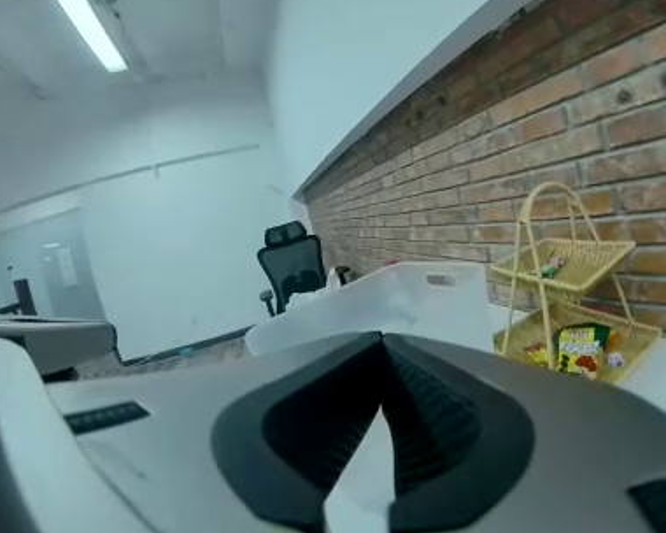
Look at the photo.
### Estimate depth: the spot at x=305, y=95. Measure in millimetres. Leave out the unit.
1325

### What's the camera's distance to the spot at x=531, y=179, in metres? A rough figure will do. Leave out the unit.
0.44

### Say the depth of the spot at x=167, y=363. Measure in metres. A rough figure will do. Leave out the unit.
2.90

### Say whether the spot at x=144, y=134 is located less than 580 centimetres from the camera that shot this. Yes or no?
Yes.

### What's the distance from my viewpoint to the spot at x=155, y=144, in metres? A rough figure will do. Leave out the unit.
2.64

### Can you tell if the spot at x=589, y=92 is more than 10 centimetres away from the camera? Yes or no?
Yes.

